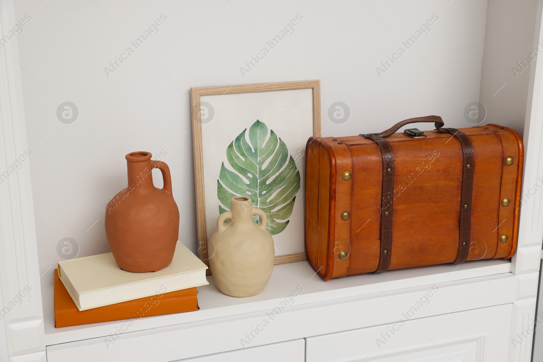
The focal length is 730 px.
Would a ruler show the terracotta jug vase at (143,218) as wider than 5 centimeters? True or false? true
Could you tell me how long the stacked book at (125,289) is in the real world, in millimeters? 255 millimeters
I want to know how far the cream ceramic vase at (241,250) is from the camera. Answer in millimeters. 1239 millimeters
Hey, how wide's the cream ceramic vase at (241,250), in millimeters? 114 millimeters
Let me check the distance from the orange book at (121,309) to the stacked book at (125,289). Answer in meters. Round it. 0.03 meters
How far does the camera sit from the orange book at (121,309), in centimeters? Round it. 119 centimeters
